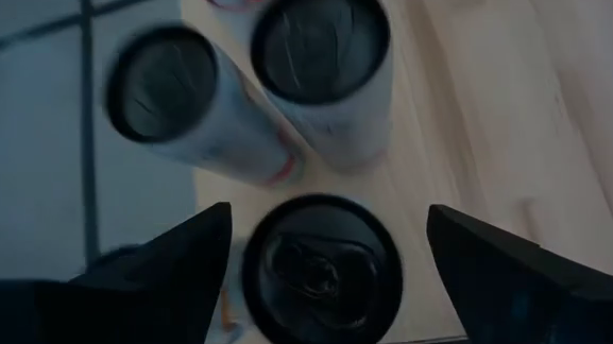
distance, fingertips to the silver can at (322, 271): 1.7 centimeters
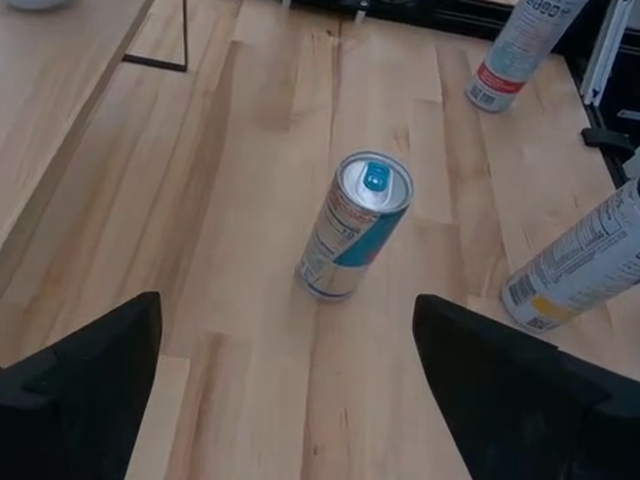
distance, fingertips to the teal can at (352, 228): 19.4 centimeters
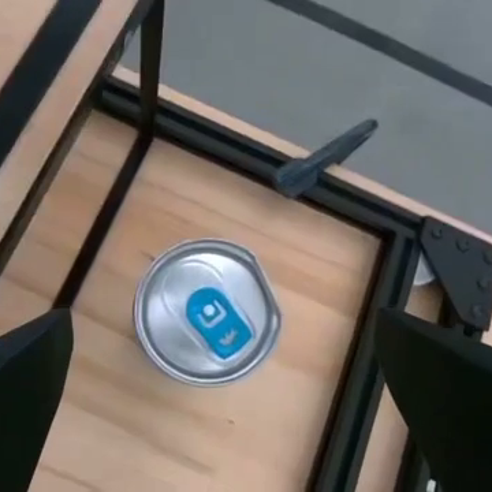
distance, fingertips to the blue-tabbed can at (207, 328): 4.8 centimeters
